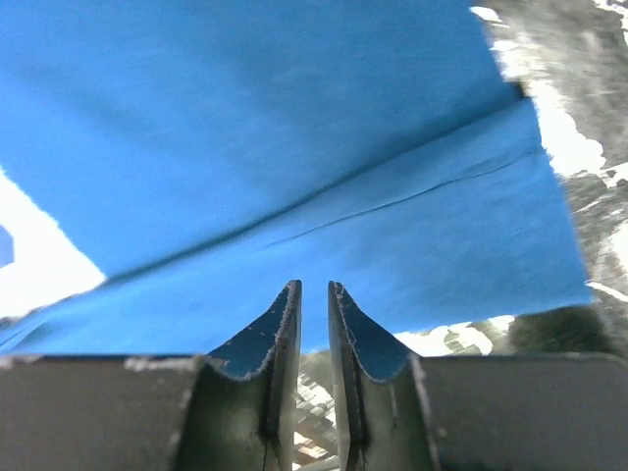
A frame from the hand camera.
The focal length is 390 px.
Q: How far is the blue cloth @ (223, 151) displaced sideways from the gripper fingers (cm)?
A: left: 4.2
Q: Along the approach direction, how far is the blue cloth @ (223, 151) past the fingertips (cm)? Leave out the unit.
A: 6.6
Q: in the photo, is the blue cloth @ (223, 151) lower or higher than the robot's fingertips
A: higher
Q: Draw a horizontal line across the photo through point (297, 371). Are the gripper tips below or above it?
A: above
